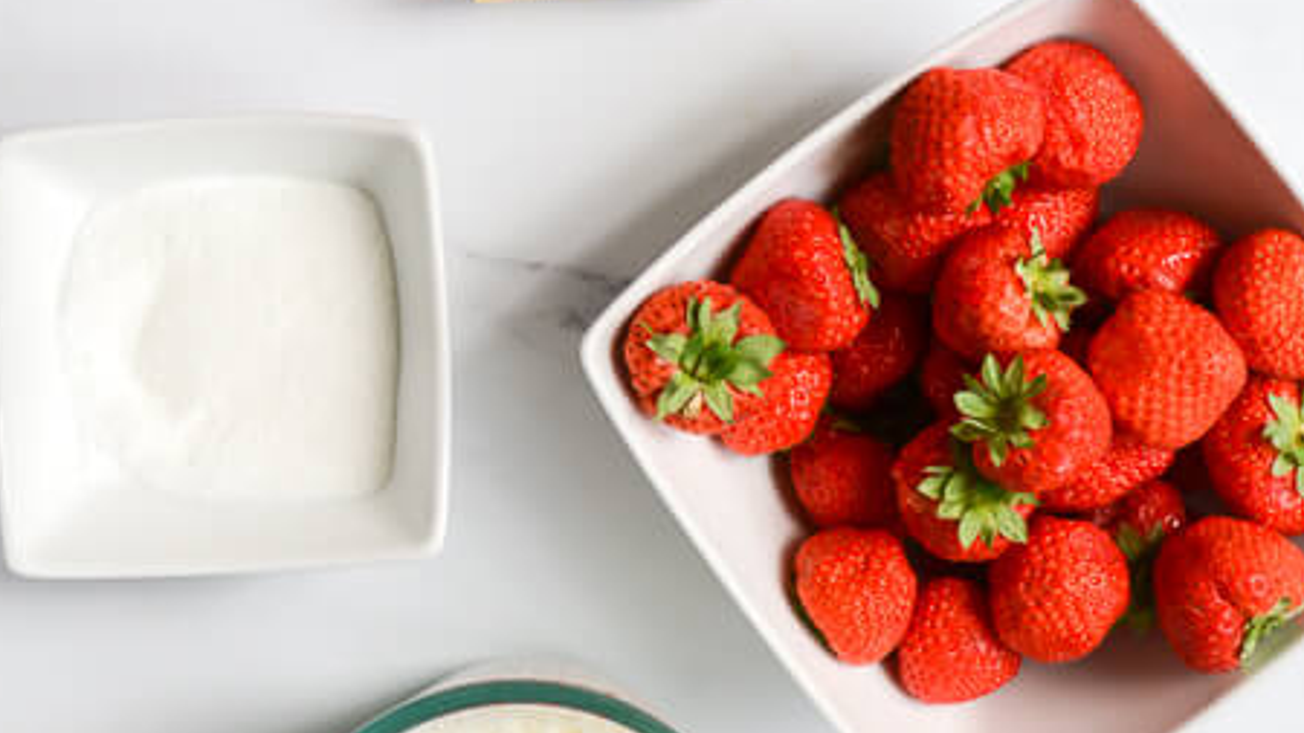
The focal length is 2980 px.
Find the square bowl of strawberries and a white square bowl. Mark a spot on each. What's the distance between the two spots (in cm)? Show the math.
Square bowl of strawberries: at (1027, 409), depth ~ 67.6 cm
White square bowl: at (1131, 679), depth ~ 71.1 cm
Difference across the image ~ 7.5 cm
Depth difference = 71.1 - 67.6 = 3.5 cm
Straight-line distance = sqrt(difference across the image**2 + depth difference**2) = sqrt(7.5**2 + 3.5**2) = 8.3 cm
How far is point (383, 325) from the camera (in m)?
0.711
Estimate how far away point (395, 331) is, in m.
0.712
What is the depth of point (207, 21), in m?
0.737
